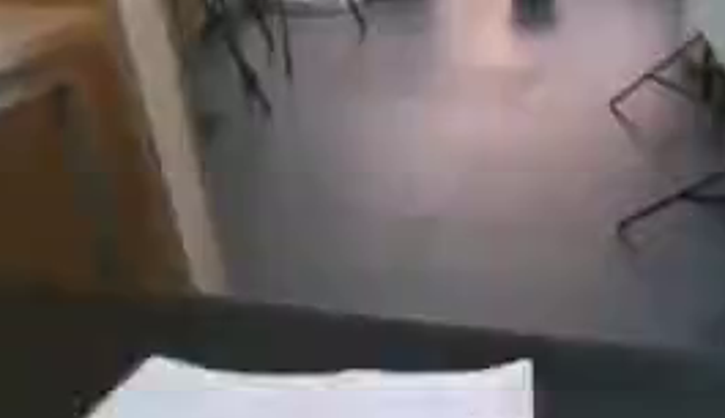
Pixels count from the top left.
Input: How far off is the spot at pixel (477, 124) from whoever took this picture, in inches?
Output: 129 inches
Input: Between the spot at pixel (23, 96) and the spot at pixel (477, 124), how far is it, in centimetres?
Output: 234 centimetres
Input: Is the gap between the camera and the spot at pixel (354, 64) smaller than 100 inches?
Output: no
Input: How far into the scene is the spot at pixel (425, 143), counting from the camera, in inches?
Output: 123 inches
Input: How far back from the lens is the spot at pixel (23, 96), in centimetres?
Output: 107 centimetres
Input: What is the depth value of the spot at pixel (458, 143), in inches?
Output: 122 inches
